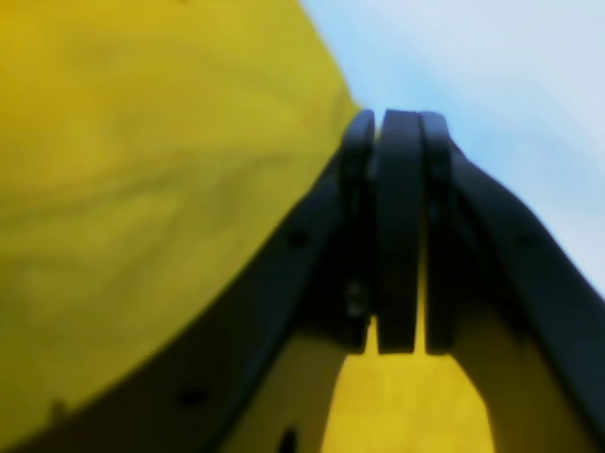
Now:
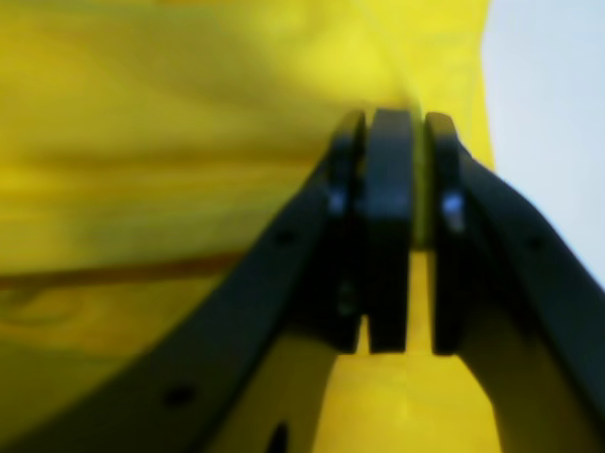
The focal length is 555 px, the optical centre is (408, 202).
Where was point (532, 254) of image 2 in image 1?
on the gripper
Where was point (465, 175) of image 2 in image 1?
on the gripper
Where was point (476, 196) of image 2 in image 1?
on the gripper
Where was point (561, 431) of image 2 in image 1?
on the gripper
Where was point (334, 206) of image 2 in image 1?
on the gripper
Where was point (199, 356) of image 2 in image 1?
on the gripper
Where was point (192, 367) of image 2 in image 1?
on the gripper
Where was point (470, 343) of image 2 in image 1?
on the gripper
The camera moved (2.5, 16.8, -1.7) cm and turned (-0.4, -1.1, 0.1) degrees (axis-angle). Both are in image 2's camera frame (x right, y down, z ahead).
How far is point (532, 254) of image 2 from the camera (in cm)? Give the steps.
Same point in image 1: it moves with the camera, so can't triangulate
Depth by eye ≈ 8.0 cm
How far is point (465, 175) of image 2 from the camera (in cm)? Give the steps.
Same point in image 1: it moves with the camera, so can't triangulate
Depth by eye ≈ 9.6 cm
